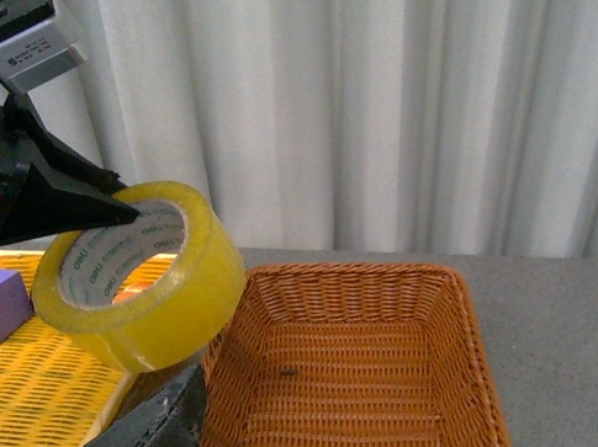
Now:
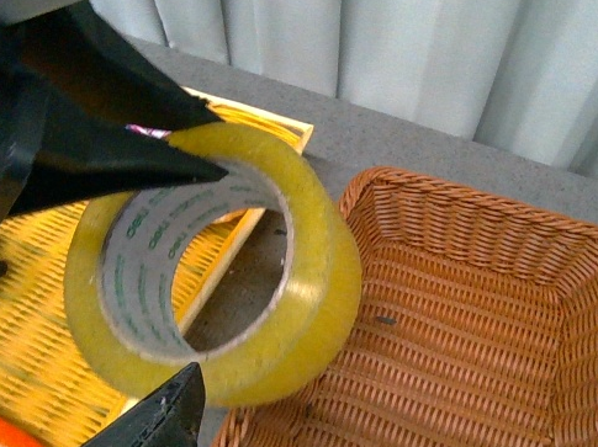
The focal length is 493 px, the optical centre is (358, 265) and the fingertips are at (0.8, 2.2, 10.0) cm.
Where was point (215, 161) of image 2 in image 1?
[130, 204]
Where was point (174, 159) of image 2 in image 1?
[106, 198]
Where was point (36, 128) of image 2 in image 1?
[29, 154]
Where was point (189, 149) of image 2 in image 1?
[113, 197]
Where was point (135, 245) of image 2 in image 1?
[80, 275]
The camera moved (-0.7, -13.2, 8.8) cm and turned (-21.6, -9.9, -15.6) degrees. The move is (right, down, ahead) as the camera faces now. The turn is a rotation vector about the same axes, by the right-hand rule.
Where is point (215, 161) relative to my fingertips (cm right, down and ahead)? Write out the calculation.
In image 1: (130, 204)
Lens distortion: small
With the camera's turn undone = (130, 204) rotated by (21.6, 9.9, 15.6) degrees = (254, -48)
Parallax in y = -48 - 161 = -209 px
Pixels from centre = -48 - 265 = -313 px
Depth = (focal length * move down - pixels from centre * move ahead) / parallax = (493 * (-13.2) - (-313) * 8.8) / (-209) = (-6507.6 - (-2754.4)) / (-209) = -3753.2 / (-209) = 18.0 cm
Right of the camera = (x - centre x) * depth / focal length = (215 - 358) * 18.0 / 493 = -5.2 cm
Down from the camera = (y - centre y) * depth / focal length = (161 - 265) * 18.0 / 493 = -3.8 cm
Offset = (right, down, depth) - fingertips = (-5.2, -3.8, 18.0) - (0.8, 2.2, 10.0) = (-6.0, -6.0, 8.0) cm
Would closing now pinch that exact spot? no
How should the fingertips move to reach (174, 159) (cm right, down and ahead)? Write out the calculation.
In image 1: (106, 198)
Lens distortion: small
With the camera's turn undone = (106, 198) rotated by (21.6, 9.9, 15.6) degrees = (231, -61)
Parallax in y = -61 - 159 = -220 px
Pixels from centre = -61 - 265 = -326 px
Depth = (focal length * move down - pixels from centre * move ahead) / parallax = (493 * (-13.2) - (-326) * 8.8) / (-220) = (-6507.6 - (-2868.8)) / (-220) = -3638.8 / (-220) = 16.5 cm
Right of the camera = (x - centre x) * depth / focal length = (174 - 358) * 16.5 / 493 = -6.2 cm
Down from the camera = (y - centre y) * depth / focal length = (159 - 265) * 16.5 / 493 = -3.5 cm
Offset = (right, down, depth) - fingertips = (-6.2, -3.5, 16.5) - (0.8, 2.2, 10.0) = (-7.0, -5.7, 6.5) cm
Would closing now pinch that exact spot? no
